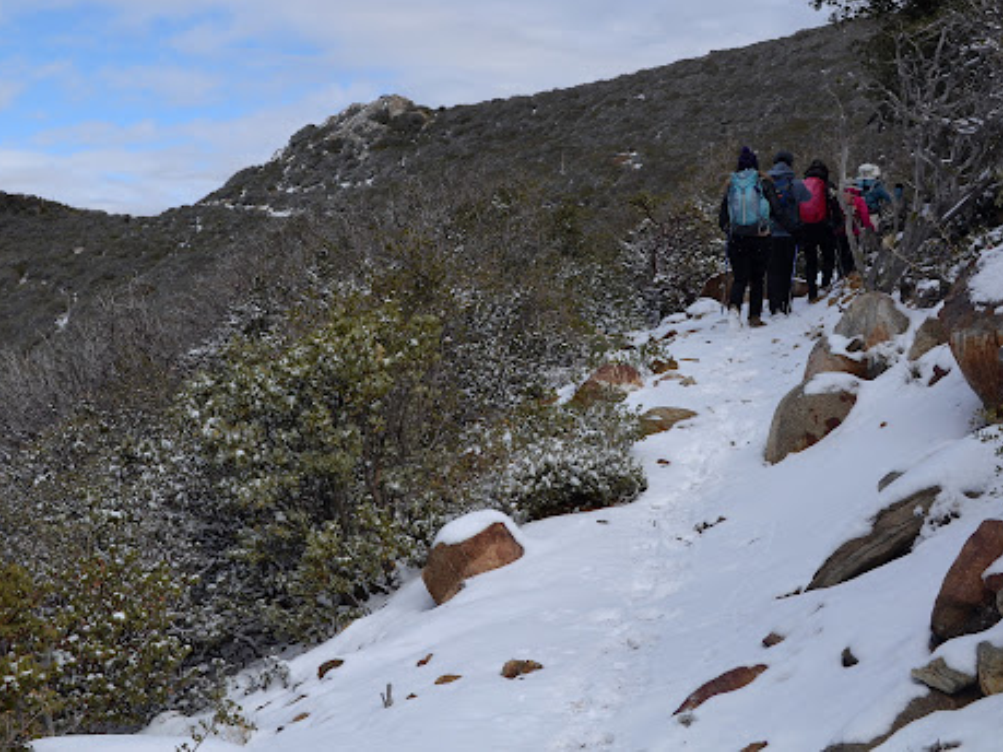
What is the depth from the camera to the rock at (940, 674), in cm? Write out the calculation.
Edge pixels: (911, 671), (976, 684)
Physical span parallel to the image plane ~ 24.7 cm
Span in the image = sqrt((976 - 911)**2 + (684 - 671)**2) = 66 px
Focal length ~ 970 px
Depth = focal length * physical span / span in the image = 970 * 24.7 / 66 = 363.0 cm
